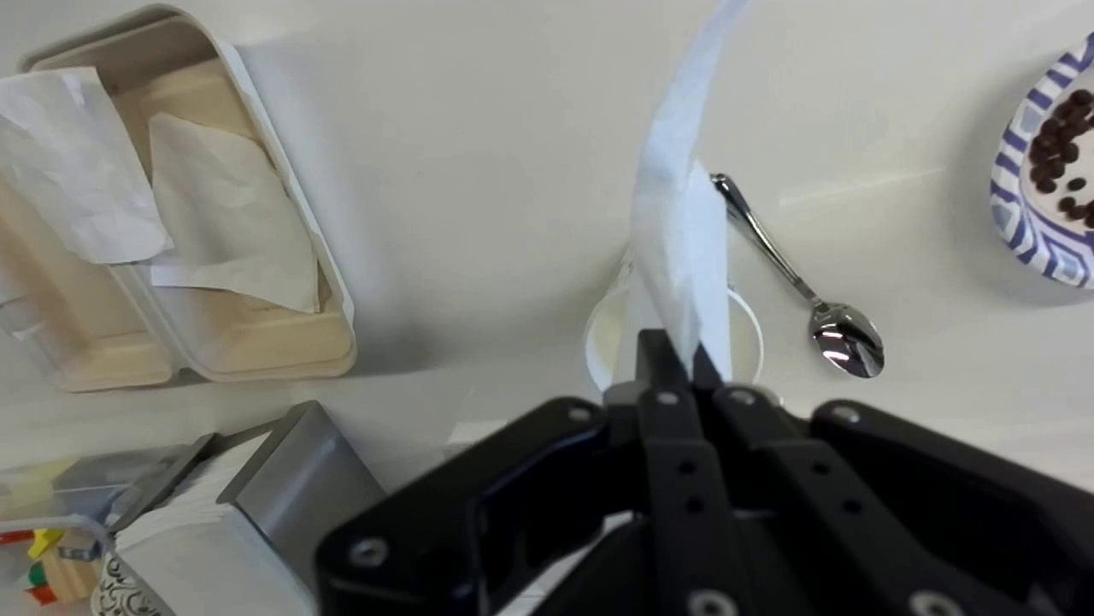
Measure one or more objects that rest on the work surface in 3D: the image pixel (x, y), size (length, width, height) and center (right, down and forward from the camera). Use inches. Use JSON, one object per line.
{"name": "silver metal spoon", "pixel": [841, 333], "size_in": [6.0, 1.3, 0.9], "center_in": [6.1, -0.5, 15.5]}

